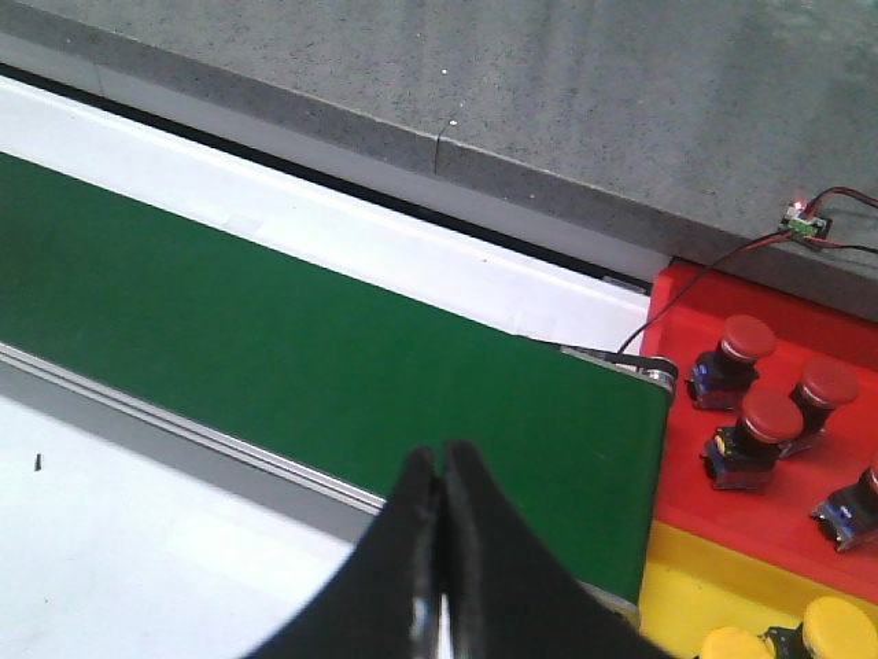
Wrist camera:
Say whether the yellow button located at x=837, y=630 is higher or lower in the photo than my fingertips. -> lower
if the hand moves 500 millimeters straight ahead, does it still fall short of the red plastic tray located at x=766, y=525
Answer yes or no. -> no
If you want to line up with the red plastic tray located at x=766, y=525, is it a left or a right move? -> right
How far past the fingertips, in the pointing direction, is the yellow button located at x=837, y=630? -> 17.0 centimeters
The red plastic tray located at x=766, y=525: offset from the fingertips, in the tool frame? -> right by 22.1 centimeters; down by 22.7 centimeters; forward by 28.9 centimeters
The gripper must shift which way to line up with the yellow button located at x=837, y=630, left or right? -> right
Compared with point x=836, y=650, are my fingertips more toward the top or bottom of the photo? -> top
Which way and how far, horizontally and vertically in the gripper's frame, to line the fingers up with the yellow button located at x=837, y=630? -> right by 20.0 centimeters; down by 20.0 centimeters
